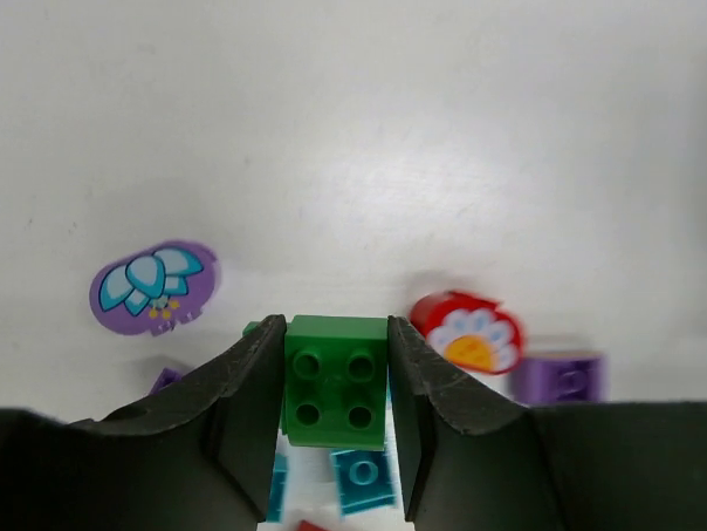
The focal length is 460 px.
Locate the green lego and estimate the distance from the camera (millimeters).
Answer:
(335, 381), 137 millimeters

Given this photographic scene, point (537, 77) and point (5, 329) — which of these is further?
point (537, 77)

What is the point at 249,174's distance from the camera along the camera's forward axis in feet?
0.876

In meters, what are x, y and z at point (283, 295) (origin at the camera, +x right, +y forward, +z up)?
(-0.041, 0.272, -0.018)

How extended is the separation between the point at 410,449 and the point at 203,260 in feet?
0.571

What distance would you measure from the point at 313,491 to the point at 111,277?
17.2 cm

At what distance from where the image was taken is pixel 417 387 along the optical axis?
8.6cm

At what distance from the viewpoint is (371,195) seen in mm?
280

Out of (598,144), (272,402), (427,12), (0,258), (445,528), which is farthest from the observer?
(598,144)

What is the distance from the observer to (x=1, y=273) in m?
0.245

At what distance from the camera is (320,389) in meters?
0.138

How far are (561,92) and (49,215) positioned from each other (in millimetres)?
318

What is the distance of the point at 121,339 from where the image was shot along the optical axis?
25.7cm

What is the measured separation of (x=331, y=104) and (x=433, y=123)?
0.064 metres

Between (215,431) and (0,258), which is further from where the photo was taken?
(0,258)

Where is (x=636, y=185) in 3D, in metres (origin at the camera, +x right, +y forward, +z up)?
(0.193, 0.311, 0.054)

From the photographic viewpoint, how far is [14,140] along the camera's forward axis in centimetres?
24.5

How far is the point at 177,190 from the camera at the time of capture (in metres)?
0.260
